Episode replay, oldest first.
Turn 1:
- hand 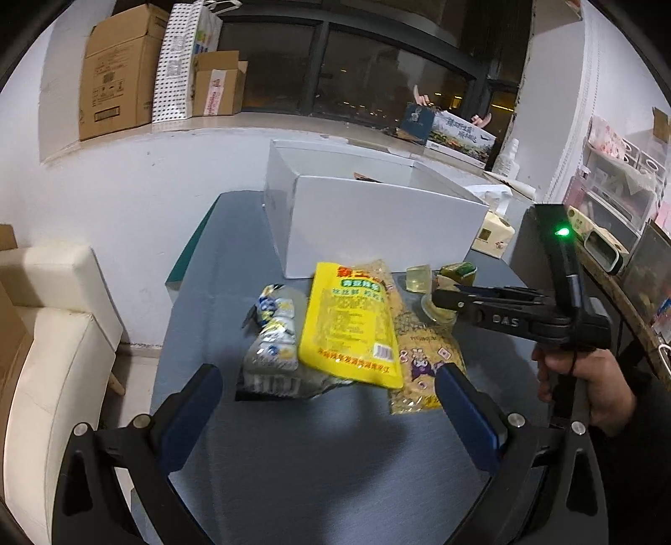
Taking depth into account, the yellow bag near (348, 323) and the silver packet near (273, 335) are 65 mm apart.
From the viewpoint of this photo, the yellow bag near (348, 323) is 208 mm away.
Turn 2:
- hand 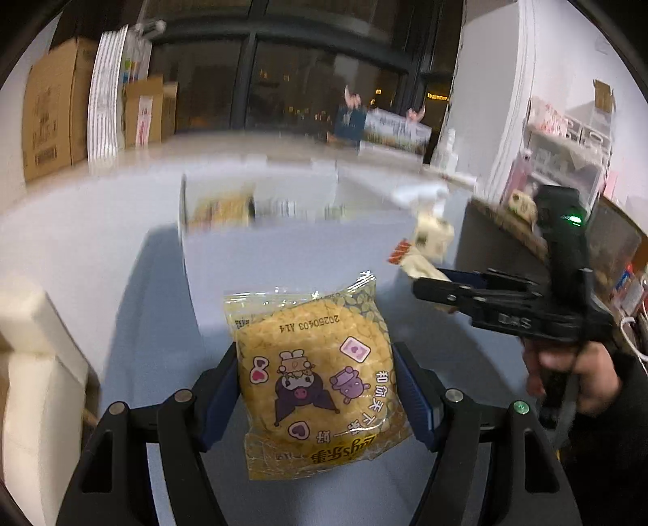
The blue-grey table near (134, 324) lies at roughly 231 mm from the camera.
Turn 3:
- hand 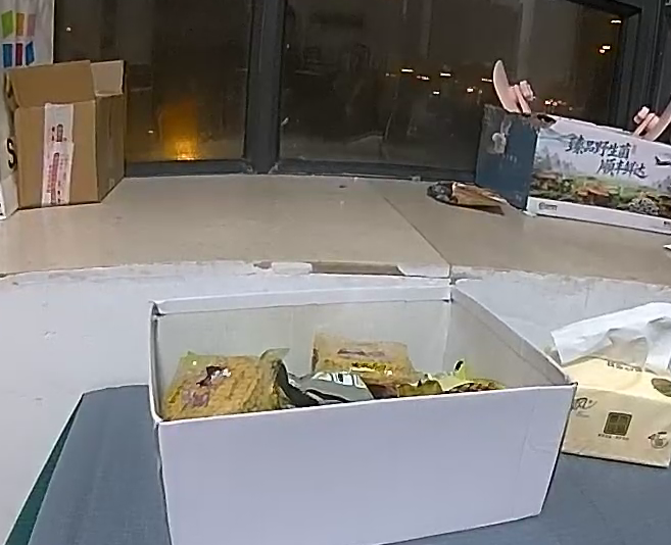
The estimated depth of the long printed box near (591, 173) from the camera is 940 mm.
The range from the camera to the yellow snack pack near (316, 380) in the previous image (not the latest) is 100 mm.
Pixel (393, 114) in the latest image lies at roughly 1146 mm from the camera.
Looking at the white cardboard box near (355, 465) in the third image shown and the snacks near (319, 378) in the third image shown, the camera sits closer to the white cardboard box.
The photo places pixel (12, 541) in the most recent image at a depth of 642 mm.
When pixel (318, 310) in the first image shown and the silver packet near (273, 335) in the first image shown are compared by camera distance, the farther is pixel (318, 310) in the first image shown.
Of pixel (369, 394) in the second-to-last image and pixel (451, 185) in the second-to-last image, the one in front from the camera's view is pixel (369, 394) in the second-to-last image.
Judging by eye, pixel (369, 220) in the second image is 269 mm from the camera.
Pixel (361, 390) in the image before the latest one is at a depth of 99 mm.
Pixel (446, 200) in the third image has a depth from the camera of 955 mm.
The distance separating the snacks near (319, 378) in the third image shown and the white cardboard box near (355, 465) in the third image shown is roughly 81 mm.
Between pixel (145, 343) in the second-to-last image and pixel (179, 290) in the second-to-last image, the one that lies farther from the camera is pixel (179, 290) in the second-to-last image.
